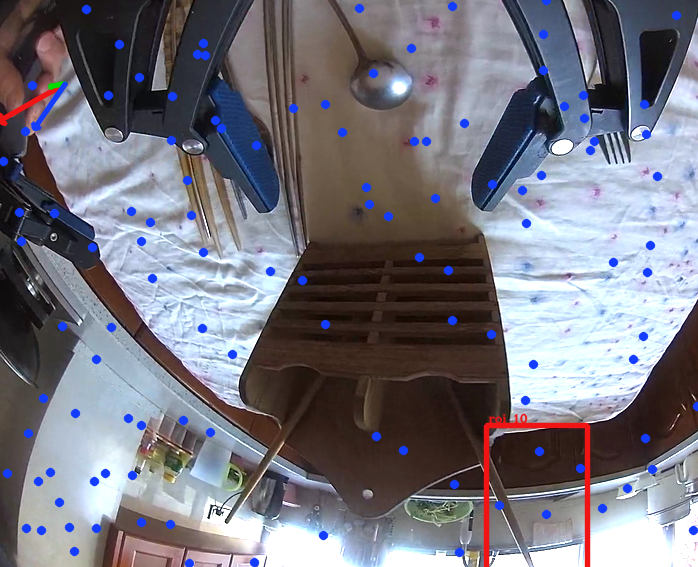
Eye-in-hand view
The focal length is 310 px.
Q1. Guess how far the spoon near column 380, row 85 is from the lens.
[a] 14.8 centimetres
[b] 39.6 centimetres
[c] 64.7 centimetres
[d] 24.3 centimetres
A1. a

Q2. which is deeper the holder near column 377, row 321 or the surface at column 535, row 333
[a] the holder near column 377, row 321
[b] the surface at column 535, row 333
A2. b

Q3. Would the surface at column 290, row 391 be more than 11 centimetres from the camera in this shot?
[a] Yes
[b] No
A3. a

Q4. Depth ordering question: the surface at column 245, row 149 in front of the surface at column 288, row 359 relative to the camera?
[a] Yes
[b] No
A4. a

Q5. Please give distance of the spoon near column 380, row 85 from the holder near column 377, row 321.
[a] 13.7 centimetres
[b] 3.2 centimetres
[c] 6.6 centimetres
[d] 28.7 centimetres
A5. a

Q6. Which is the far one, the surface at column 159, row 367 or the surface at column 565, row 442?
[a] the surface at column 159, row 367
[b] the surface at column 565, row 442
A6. b

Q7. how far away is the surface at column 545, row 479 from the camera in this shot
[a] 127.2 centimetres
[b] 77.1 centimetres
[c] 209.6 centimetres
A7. b

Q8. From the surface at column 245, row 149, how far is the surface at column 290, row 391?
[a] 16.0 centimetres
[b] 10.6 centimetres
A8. a

